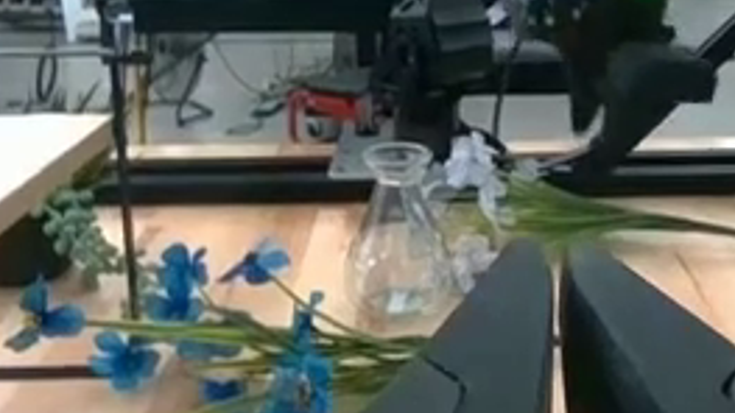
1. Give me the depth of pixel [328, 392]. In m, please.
Maybe 0.44 m.
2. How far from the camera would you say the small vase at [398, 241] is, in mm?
Roughly 557 mm from the viewpoint.
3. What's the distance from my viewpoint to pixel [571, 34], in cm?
57 cm or so.
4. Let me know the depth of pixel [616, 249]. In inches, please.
25 in or so.
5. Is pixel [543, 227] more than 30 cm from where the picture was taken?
yes
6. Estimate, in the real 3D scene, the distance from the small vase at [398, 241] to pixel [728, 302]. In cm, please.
My estimate is 21 cm.
